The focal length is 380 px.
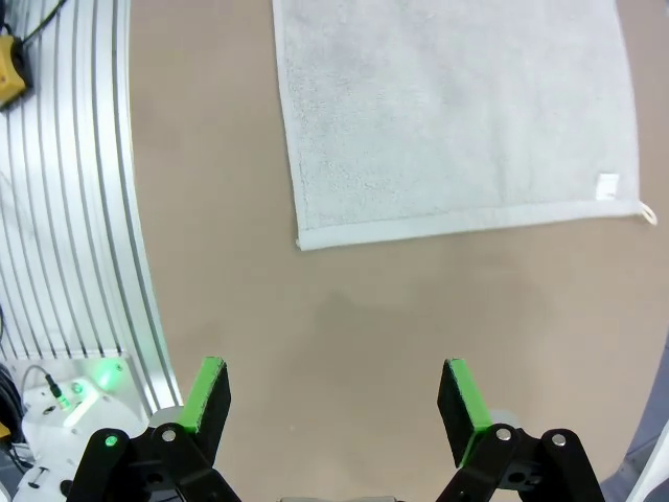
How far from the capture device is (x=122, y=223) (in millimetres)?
395

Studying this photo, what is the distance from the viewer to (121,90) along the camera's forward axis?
0.359m

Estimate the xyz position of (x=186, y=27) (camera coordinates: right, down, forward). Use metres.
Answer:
(-0.113, -0.175, 0.234)

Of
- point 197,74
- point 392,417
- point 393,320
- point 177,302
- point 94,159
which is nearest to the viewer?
point 197,74

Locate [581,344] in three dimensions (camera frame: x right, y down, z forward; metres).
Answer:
(0.265, 0.092, 0.343)

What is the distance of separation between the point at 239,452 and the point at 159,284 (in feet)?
0.588

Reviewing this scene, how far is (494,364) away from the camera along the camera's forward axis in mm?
332

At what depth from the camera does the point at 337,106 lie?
262mm

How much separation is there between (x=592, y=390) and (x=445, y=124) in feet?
1.170

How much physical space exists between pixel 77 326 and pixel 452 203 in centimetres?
47.4

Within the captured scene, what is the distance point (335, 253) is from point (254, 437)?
0.626 ft

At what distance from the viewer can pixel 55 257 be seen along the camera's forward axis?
15.46 inches

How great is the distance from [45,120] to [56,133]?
28 millimetres

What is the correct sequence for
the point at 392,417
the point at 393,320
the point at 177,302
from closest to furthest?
the point at 177,302 → the point at 393,320 → the point at 392,417

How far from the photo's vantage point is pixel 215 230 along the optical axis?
27.4cm

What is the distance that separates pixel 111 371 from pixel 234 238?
31.0 centimetres

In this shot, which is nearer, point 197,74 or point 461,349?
point 197,74

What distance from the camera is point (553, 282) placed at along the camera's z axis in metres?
0.319

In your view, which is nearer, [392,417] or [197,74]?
[197,74]

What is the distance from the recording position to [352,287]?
11.69 inches

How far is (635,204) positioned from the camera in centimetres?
31.0

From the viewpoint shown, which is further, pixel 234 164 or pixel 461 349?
pixel 461 349

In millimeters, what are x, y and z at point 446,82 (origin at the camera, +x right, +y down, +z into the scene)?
(86, -138, 265)
